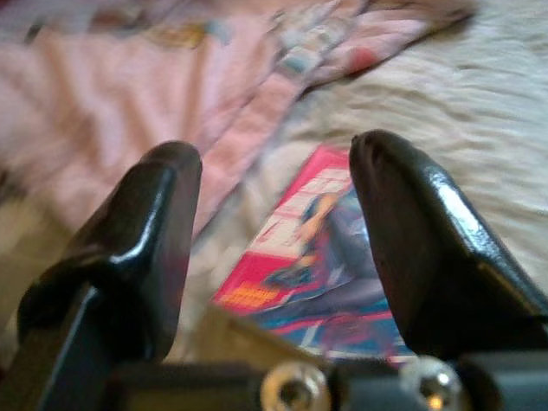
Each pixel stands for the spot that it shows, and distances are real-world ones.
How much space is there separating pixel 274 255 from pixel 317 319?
2.40 inches

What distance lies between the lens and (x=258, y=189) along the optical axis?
0.33 m

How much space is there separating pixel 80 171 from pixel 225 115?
0.15 meters

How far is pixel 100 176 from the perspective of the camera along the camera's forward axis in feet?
0.94

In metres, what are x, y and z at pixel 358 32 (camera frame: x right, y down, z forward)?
(0.132, -0.271, 0.537)

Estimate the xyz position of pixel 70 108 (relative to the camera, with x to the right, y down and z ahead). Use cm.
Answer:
(-18.3, -8.7, 30.8)

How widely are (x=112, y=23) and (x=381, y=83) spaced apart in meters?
0.38

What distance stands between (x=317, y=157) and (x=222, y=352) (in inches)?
8.36

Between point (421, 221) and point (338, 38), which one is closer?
point (421, 221)

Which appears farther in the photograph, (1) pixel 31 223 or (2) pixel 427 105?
(2) pixel 427 105

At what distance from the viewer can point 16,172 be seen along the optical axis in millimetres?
283

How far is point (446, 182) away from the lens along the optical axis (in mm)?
66

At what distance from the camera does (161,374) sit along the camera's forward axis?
0.156ft

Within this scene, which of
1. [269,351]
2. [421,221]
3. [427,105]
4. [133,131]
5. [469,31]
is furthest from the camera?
[469,31]

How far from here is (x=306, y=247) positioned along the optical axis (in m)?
0.28

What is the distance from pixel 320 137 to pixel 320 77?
10.3 cm

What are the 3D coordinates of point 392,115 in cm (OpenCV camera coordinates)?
(15.1, -11.5, 44.1)

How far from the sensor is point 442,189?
6.4cm

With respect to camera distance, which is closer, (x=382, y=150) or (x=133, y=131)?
(x=382, y=150)

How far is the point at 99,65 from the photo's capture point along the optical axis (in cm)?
35.3

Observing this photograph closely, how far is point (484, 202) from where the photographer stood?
1.134ft

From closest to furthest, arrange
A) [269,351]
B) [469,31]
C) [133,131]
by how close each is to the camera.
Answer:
[269,351]
[133,131]
[469,31]

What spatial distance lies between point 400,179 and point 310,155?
29.9 centimetres
